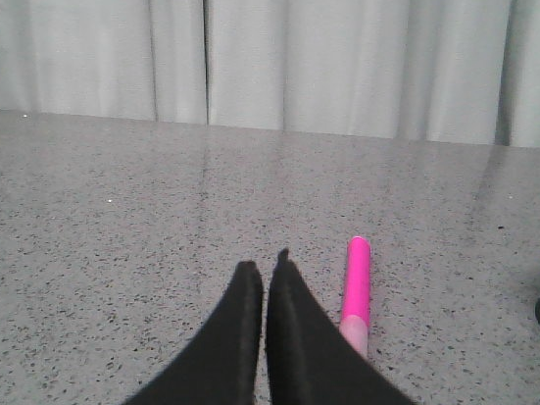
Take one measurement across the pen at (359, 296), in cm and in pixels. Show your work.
Physical span ≈ 1.4 cm
Edges: (344, 295), (368, 297)
Apparent span = sqrt((368 - 344)^2 + (297 - 295)^2) = 24 px
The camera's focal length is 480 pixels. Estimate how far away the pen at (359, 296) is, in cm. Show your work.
Distance from the camera = focal length * physical span / apparent span = 480 * 1.4 / 24 = 28.0 cm
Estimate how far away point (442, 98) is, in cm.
65.4
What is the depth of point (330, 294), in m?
0.303
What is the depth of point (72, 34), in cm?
64.4
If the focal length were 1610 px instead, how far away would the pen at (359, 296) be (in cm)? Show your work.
Distance from the camera = focal length * physical span / apparent span = 1610 * 1.4 / 24 = 93.9 cm
